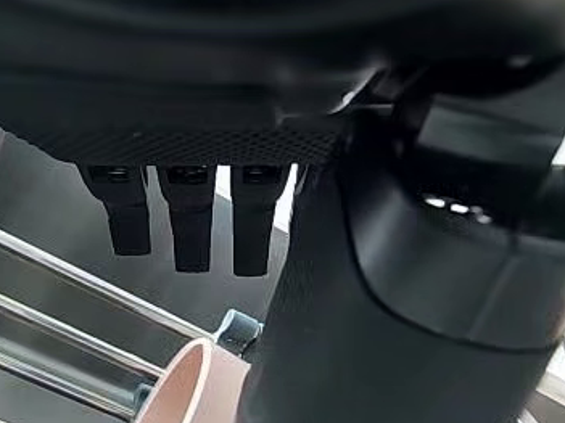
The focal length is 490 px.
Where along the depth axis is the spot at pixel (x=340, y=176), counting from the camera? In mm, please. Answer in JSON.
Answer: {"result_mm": 79}
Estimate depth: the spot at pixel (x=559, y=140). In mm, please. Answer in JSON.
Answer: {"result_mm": 70}
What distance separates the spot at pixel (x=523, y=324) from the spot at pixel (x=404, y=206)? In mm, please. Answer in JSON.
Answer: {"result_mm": 25}
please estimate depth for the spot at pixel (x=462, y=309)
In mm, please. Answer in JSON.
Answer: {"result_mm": 72}
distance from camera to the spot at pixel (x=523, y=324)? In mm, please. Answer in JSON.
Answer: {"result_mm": 73}
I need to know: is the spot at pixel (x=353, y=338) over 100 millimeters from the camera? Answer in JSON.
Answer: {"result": false}
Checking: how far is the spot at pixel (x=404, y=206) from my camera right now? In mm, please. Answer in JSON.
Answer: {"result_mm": 68}
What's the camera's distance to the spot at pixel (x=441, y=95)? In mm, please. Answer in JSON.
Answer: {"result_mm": 66}
